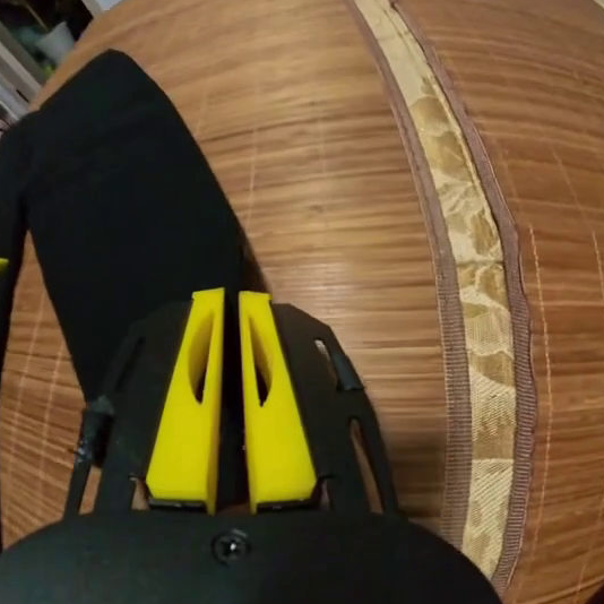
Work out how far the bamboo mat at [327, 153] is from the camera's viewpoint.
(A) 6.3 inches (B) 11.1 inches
B

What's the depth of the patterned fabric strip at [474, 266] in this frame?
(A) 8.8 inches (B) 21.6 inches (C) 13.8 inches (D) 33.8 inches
A

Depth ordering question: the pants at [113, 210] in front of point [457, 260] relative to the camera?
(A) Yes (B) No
B

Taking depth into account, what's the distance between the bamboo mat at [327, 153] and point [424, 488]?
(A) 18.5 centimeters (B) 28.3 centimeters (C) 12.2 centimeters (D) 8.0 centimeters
B

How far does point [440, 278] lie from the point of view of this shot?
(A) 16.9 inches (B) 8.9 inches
B

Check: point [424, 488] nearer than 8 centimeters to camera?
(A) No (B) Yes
A

